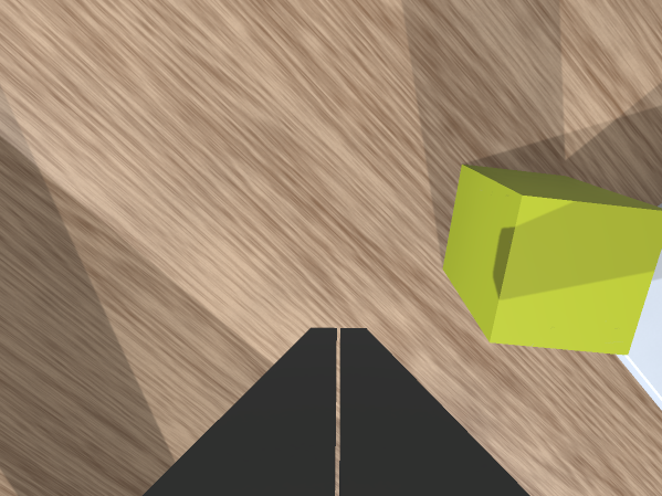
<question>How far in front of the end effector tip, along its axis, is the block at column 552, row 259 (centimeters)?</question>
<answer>About 1.9 centimeters.</answer>
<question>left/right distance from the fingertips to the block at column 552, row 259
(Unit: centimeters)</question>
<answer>Right by 5.5 centimeters.</answer>
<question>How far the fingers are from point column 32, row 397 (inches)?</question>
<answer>About 6.3 inches.</answer>
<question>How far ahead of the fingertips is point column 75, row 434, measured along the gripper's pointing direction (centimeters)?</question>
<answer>About 7.7 centimeters.</answer>
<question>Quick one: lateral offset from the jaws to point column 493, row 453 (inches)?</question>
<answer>Right by 2.7 inches.</answer>
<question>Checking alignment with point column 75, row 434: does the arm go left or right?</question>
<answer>Left.</answer>
